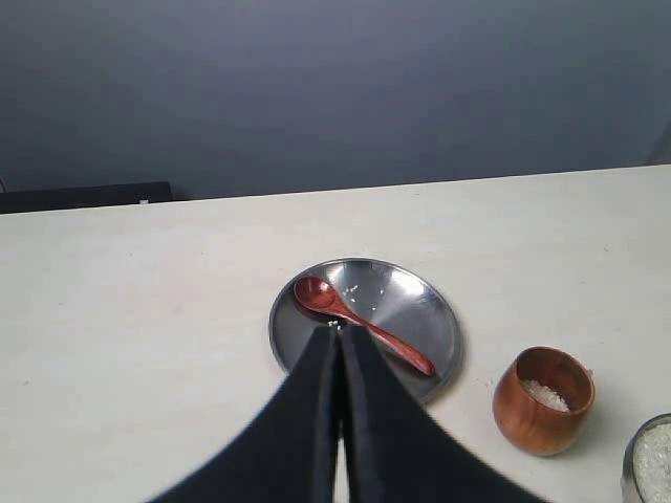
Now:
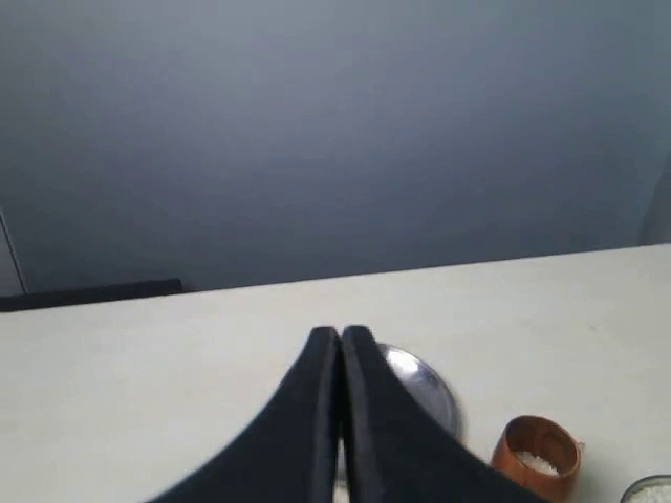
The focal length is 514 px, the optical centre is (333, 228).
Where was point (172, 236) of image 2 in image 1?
[159, 137]
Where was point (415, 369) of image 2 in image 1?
[420, 291]
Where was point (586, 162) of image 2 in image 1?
[611, 71]
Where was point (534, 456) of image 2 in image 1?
[541, 385]
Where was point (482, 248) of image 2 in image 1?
[490, 162]
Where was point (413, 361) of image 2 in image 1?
[418, 282]
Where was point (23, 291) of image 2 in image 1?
[3, 190]
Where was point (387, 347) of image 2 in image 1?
[390, 266]
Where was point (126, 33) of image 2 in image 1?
out of view
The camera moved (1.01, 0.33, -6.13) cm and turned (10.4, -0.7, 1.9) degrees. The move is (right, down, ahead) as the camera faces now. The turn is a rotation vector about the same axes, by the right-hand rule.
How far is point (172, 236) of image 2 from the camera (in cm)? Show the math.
Match in image 1: (159, 137)
Lens distortion: small
With the camera's turn undone = (159, 137) rotated by (-10.4, 0.7, -1.9) degrees = (167, 237)
Shift in x = 167 - 172 = -5 px, too small to triangulate
Depth by eye ≈ 106.0 cm
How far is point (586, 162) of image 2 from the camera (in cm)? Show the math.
Match in image 1: (611, 71)
Lens distortion: small
With the camera's turn undone = (611, 71) rotated by (-10.4, 0.7, -1.9) degrees = (604, 159)
Shift in x = 604 - 586 = 18 px
Pixels from centre = 604 - 333 = 271 px
Depth = (focal length * move right - pixels from centre * move ahead) / shift = (514 * 1.01 - 271 * (-6.13)) / 18 = (519.14 - (-1661.23)) / 18 = 2180.37 / 18 = 121.1 cm
